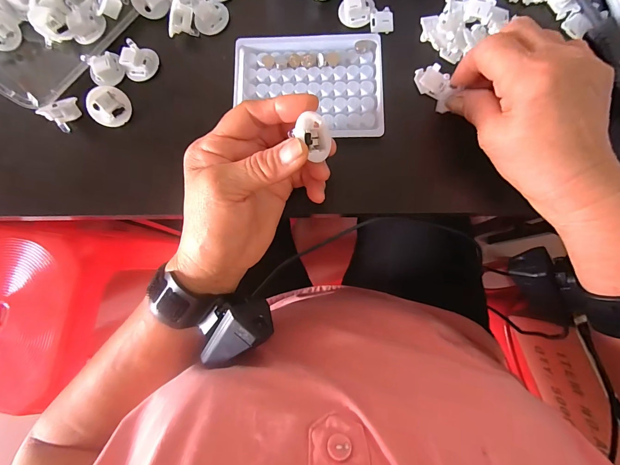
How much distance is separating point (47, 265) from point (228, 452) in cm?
55.9

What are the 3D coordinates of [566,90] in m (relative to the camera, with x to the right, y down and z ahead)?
(0.150, -0.083, 0.184)

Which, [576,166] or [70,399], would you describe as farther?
[70,399]

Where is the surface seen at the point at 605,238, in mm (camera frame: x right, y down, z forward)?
(183, 4, 196)

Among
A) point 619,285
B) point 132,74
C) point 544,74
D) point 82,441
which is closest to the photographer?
point 544,74

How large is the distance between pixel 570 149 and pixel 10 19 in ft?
1.589

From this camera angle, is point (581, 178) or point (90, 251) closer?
point (581, 178)

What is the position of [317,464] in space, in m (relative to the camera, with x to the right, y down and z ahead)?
(0.004, 0.119, 0.162)

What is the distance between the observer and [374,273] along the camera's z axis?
0.471 meters

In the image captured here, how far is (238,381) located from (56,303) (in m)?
0.520

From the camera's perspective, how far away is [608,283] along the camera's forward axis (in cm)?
20.9

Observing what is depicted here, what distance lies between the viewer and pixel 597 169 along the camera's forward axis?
0.194 meters

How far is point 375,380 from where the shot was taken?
20.4 cm

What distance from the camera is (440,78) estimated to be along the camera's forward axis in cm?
27.5

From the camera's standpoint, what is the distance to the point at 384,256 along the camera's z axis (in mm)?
460

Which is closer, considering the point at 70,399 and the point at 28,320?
the point at 70,399

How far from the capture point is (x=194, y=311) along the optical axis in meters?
0.234

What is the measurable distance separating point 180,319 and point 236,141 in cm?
13.5

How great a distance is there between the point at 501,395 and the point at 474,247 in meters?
0.261

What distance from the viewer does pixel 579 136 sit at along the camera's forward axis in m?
0.191

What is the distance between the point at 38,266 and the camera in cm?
54.0

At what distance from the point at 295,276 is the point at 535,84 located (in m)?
0.383

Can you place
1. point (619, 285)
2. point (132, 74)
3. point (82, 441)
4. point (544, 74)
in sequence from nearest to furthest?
point (544, 74) → point (619, 285) → point (82, 441) → point (132, 74)
